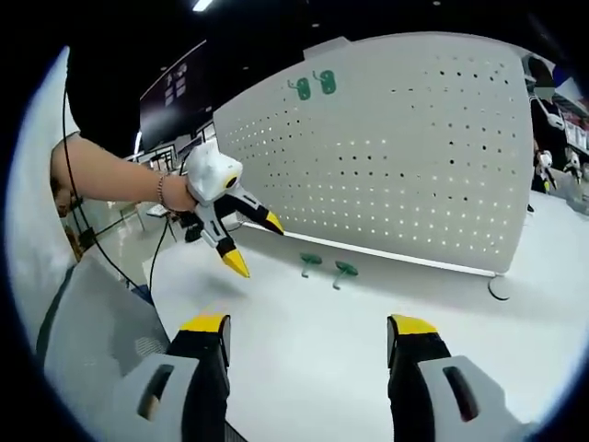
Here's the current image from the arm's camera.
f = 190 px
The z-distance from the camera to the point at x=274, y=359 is 190 mm.
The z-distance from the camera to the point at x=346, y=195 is 337 mm.
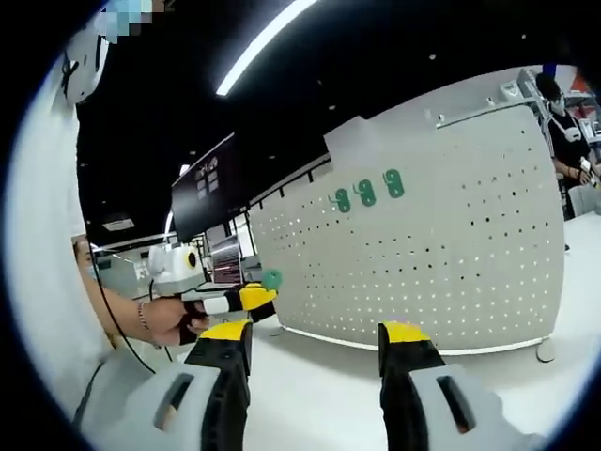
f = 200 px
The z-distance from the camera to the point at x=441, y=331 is 253 mm.
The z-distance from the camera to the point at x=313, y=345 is 445 mm.
